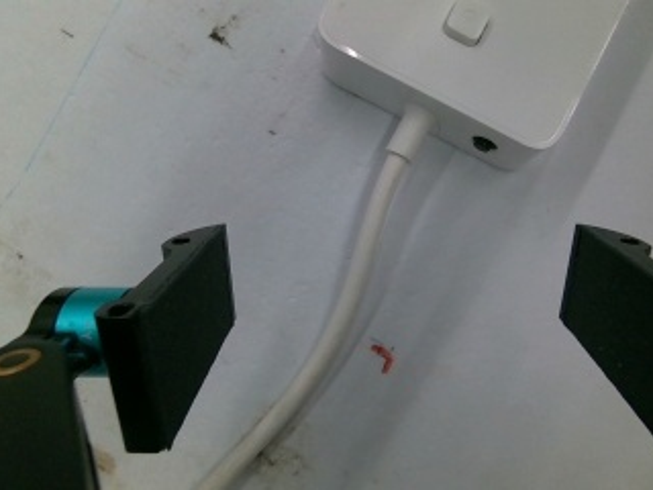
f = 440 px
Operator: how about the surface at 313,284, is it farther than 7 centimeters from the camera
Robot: yes
